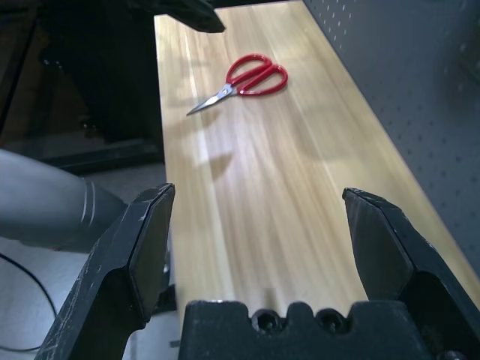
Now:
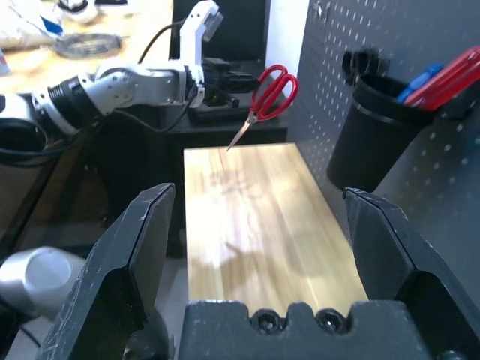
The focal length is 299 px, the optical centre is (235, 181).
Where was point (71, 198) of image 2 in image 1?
[46, 107]
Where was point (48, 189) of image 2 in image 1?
[18, 98]
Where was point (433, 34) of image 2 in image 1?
out of view
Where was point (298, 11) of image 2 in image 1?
out of view
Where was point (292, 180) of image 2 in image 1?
[299, 44]
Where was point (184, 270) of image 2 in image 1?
hidden
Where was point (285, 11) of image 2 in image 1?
out of view
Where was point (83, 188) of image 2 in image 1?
[58, 95]
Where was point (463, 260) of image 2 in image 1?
out of view
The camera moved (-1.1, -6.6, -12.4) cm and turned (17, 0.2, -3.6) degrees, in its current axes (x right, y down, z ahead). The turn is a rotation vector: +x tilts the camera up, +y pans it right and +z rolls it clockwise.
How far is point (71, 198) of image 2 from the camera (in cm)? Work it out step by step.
Match in image 1: (46, 107)
Lens distortion: small
Without the rotation = (46, 107) rotated by (-17, -0.2, 3.6) degrees = (53, 186)
Parallax in x = 53 - 71 = -18 px
Pixels from centre = 53 - 235 = -182 px
Depth = (focal length × move right - pixels from centre × move ahead) / parallax = (299 × (-1.1) - (-182) × (-12.4)) / (-18) = (-328.9 - 2256.8) / (-18) = -2585.7 / (-18) = 143.6 cm
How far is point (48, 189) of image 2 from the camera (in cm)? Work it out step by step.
Match in image 1: (18, 98)
Lens distortion: small
Without the rotation = (18, 98) rotated by (-17, -0.2, 3.6) degrees = (28, 176)
Parallax in x = 28 - 48 = -20 px
Pixels from centre = 28 - 235 = -207 px
Depth = (focal length × move right - pixels from centre × move ahead) / parallax = (299 × (-1.1) - (-207) × (-12.4)) / (-20) = (-328.9 - 2566.8) / (-20) = -2895.7 / (-20) = 144.8 cm
